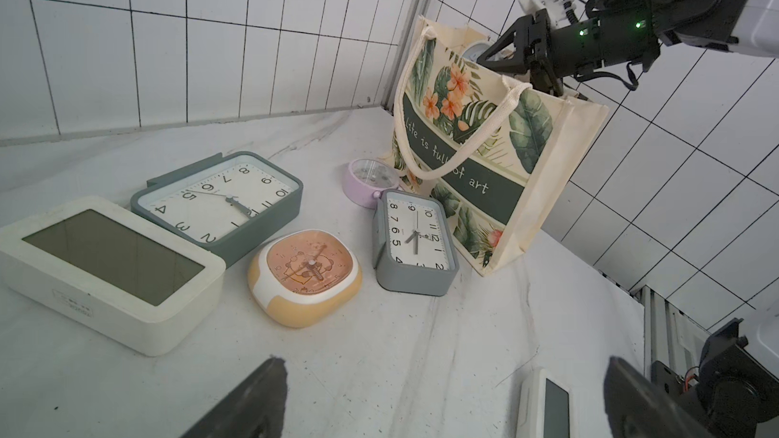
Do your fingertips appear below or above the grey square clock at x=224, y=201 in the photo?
below

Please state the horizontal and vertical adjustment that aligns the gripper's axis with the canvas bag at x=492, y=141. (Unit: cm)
7.3 cm to the right and 5.0 cm down

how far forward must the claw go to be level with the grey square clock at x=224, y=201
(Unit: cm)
24.6 cm

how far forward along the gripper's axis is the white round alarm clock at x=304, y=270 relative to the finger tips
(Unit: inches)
7.6 in

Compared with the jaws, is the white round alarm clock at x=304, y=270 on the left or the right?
left

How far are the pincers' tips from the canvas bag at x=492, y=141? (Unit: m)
0.350 m

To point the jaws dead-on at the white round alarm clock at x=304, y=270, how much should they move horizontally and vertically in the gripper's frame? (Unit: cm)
13.4 cm to the left and 12.8 cm down

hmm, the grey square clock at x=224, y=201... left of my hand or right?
left

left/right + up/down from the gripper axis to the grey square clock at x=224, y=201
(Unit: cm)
23.2 cm to the left and 8.2 cm down

